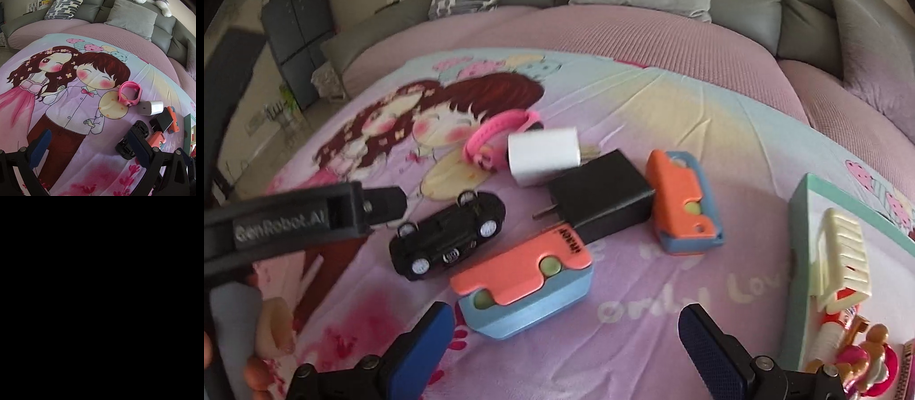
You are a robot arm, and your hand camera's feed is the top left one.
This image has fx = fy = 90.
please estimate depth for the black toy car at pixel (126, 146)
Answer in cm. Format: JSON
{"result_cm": 11.4}

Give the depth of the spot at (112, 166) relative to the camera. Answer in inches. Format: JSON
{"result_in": 4.5}

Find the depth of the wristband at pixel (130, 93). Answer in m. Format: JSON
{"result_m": 0.199}

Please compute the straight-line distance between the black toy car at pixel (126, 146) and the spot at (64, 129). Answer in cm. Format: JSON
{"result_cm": 9.7}

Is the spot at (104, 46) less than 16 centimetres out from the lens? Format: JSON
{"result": false}

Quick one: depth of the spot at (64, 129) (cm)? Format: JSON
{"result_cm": 13.1}

